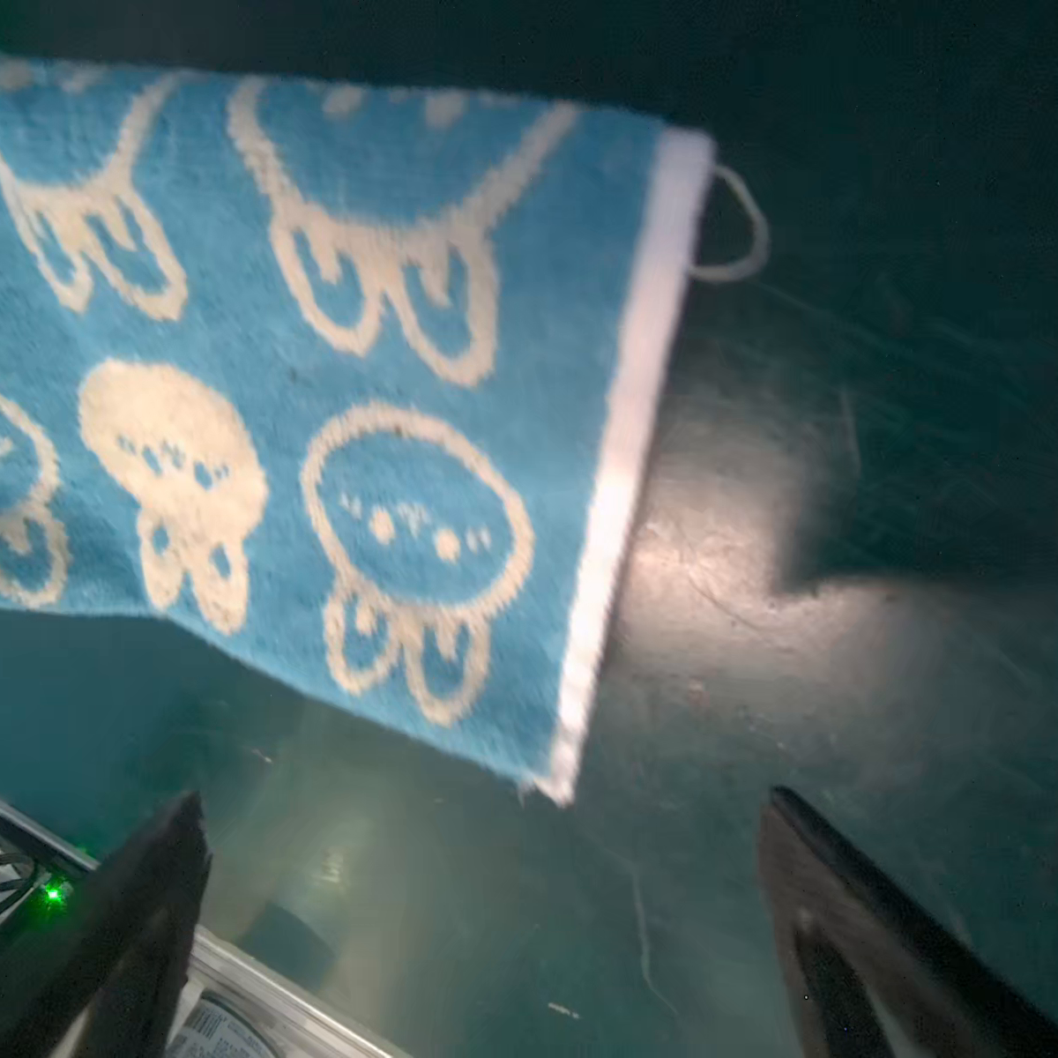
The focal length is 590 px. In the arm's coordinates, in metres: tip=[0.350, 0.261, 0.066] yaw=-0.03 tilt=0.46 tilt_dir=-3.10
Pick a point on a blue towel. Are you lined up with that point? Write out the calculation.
Blue towel: at (207, 350)
Going straight down, the gripper lands at: (554, 642)
Gap right in the picture ≈ -0.075 m
Gap up in the picture ≈ 0.056 m
Picture right, in the arm's axes = (cos(yaw), sin(yaw)) = (cos(-0.03), sin(-0.03)) = (1.000, -0.030)
Picture up, in the arm's axes = (-sin(yaw), cos(yaw)) = (0.030, 1.000)
Move = gap right × picture right + gap up × picture up = -0.075 × (1.000, -0.030) + 0.056 × (0.030, 1.000) = (-0.073, 0.058) m
New position = tip + move = (0.350, 0.261) + (-0.073, 0.058) = (0.277, 0.319) m
Length of the move = √((-0.073)² + 0.058²) = 0.093 m
Lined up (within 0.02 m)? 0.093 ≥ 0.02, so no
